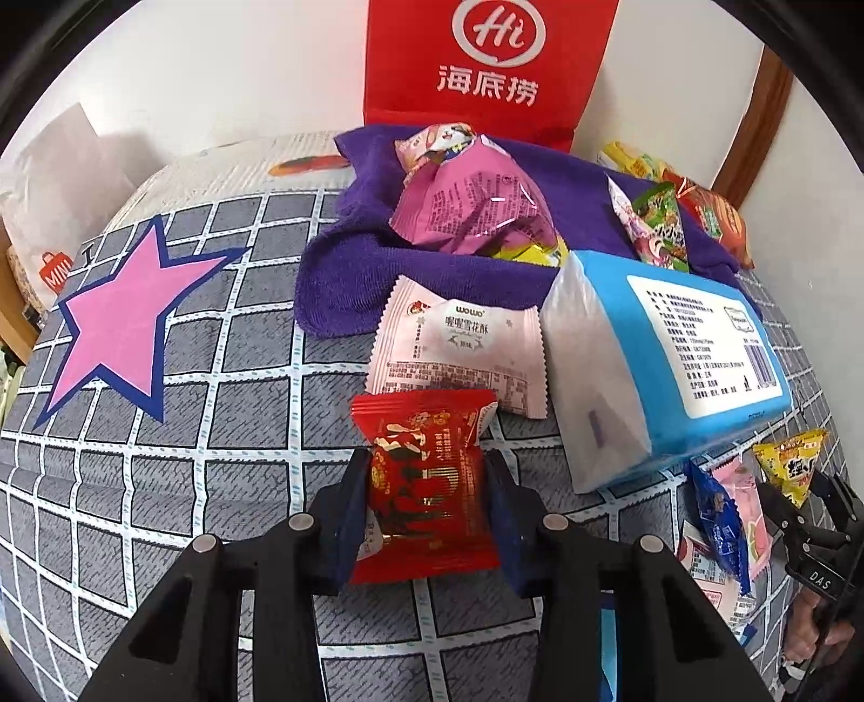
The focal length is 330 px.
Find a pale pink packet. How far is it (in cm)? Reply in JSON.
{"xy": [459, 351], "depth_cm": 13.4}
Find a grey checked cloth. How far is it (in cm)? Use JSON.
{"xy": [178, 432], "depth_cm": 11.5}
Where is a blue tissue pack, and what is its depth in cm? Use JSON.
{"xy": [675, 357], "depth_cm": 9.6}
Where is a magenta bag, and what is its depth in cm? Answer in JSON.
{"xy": [475, 210], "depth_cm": 14.5}
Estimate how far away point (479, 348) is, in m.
0.137
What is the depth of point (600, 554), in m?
0.066
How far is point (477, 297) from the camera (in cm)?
14.8
